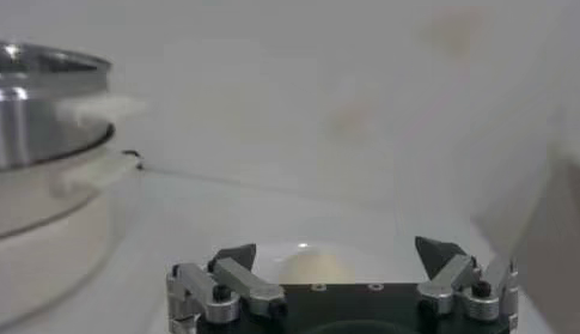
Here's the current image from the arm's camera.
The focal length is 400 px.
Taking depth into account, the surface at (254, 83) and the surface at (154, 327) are 41.5 cm apart.
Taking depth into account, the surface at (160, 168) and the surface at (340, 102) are 32.6 cm apart.
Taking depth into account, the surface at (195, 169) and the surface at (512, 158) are 55.1 cm apart.
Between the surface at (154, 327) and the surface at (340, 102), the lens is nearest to the surface at (154, 327).
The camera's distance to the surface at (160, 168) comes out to 69.3 cm.
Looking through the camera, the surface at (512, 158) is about 64.1 cm away.
